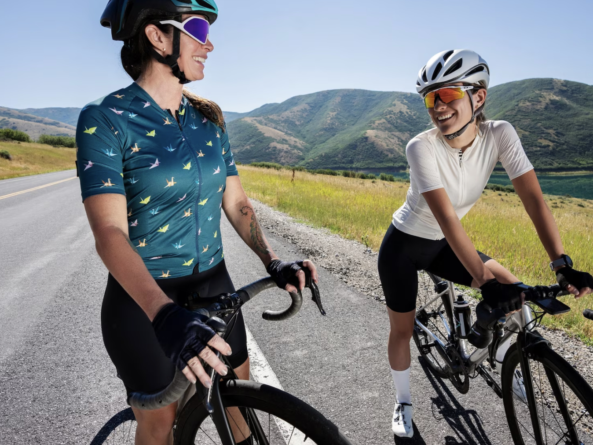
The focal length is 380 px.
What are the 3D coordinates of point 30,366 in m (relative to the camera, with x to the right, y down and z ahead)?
(-2.37, 1.28, 3.34)

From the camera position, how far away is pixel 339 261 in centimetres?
616

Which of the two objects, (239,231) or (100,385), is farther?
(100,385)

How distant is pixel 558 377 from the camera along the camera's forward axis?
1.80 metres

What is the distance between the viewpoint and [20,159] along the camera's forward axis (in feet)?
140

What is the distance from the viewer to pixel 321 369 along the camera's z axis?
10.3 ft

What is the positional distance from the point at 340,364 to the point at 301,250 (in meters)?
3.86

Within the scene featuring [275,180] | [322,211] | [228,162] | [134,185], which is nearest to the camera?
[134,185]

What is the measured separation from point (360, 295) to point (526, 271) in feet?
9.68

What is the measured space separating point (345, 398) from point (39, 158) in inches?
2269

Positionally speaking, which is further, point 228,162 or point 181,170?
point 228,162

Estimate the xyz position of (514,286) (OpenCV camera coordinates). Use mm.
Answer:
(1009, 299, 1741)

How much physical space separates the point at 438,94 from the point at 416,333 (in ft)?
6.37

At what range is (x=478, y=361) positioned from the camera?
2.44 meters

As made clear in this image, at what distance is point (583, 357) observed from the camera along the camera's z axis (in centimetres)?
315

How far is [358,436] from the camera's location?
241cm

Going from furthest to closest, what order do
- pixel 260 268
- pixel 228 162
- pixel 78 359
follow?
pixel 260 268 → pixel 78 359 → pixel 228 162

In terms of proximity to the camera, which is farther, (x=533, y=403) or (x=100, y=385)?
(x=100, y=385)

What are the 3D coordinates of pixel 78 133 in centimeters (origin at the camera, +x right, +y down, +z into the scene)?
(-73, -30, 125)

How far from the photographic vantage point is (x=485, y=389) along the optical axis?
286 cm

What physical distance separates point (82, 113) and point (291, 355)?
2693mm

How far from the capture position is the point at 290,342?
3625mm

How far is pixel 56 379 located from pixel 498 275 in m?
3.48
